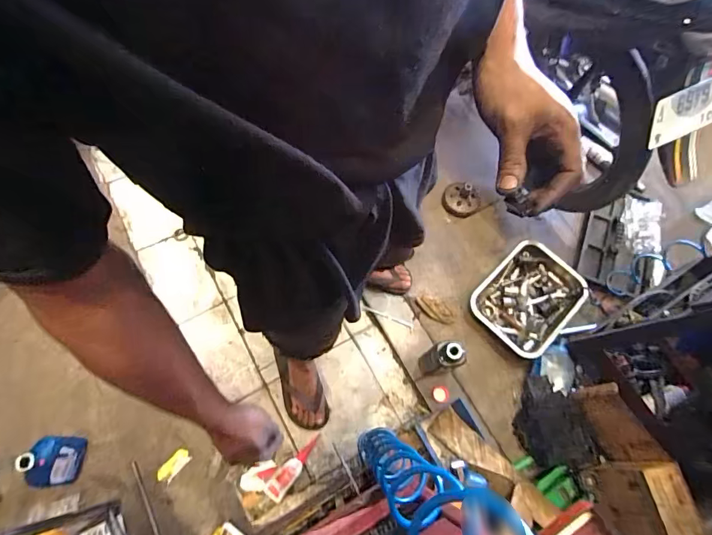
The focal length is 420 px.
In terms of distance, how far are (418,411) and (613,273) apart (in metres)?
0.755

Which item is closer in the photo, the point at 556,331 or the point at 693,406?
the point at 693,406

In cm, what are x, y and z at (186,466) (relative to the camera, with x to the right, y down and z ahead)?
(-45.9, 54.1, 112.9)

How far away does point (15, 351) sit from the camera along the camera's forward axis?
1.200 meters

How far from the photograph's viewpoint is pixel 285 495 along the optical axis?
1.116 metres

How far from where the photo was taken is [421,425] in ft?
3.876

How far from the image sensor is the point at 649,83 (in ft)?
3.061

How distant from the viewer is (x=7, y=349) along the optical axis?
1.206m

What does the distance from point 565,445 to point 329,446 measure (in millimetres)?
629

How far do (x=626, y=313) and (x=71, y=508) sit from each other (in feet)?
5.146

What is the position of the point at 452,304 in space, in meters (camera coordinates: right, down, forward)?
(0.305, 0.117, 1.319)

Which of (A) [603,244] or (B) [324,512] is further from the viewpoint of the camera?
(A) [603,244]

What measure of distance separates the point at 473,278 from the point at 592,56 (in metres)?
0.683

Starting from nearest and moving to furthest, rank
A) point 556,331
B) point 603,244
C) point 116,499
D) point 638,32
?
point 638,32, point 116,499, point 556,331, point 603,244

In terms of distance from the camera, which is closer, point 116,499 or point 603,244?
point 116,499

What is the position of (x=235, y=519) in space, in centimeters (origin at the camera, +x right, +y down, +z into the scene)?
(-31.4, 65.5, 108.2)

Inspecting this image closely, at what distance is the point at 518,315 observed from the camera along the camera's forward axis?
4.214 feet

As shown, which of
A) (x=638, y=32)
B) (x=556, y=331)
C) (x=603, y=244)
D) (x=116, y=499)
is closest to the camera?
(x=638, y=32)

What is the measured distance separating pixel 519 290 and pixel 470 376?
0.316 m

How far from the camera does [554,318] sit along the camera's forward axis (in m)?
1.292

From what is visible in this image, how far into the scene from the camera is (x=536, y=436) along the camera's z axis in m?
1.143

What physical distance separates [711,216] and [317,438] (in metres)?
1.440

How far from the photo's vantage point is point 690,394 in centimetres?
104.7
